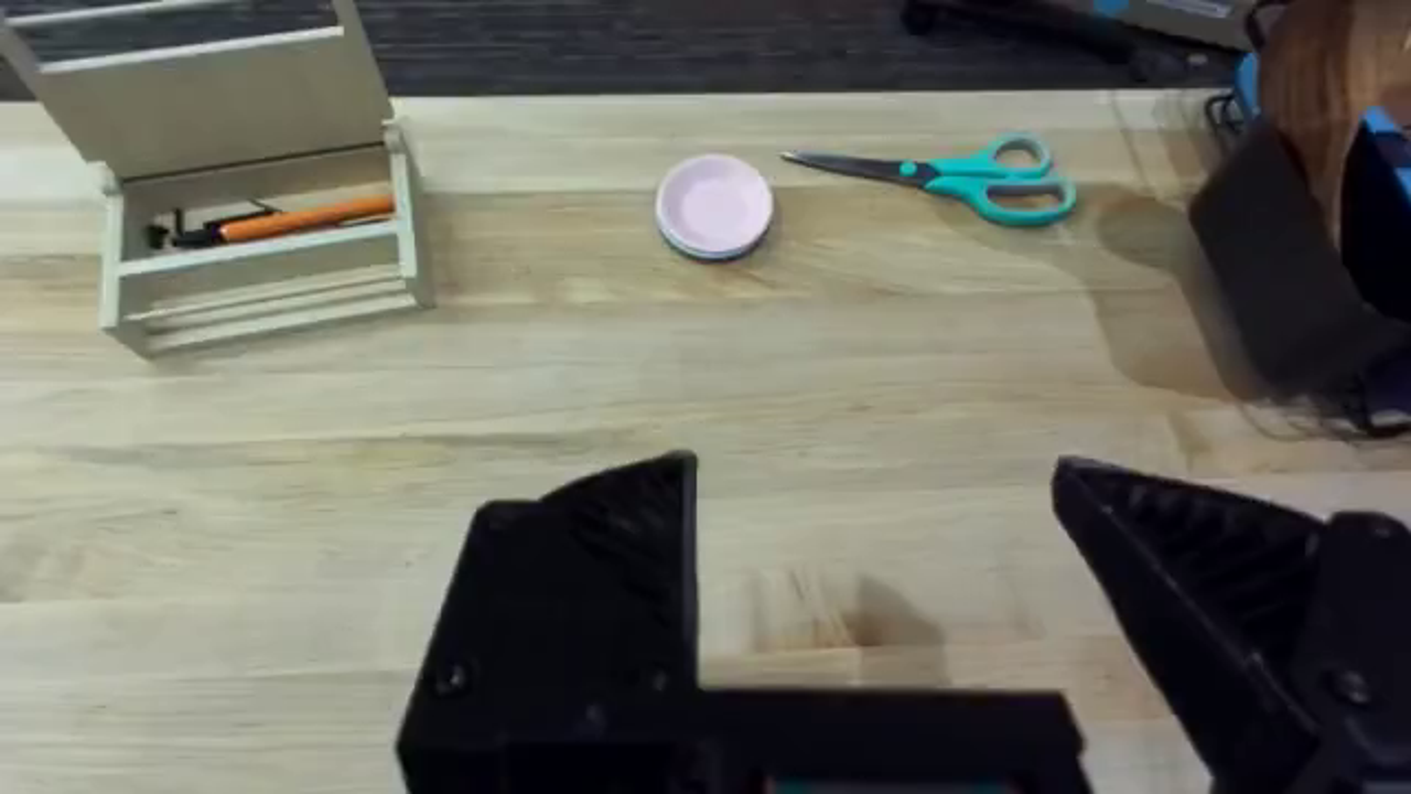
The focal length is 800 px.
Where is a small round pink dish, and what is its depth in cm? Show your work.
Position in the image: (713, 195)
Endpoints: (655, 207), (772, 207)
Size in pixels = 772 - 655 = 117 px
True size: about 8.1 cm
Depth = focal length * true size / size in pixels = 800 * 8.1 / 117 = 55.4 cm
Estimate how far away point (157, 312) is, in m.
0.503
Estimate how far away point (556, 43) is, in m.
1.846
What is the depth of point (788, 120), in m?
0.608
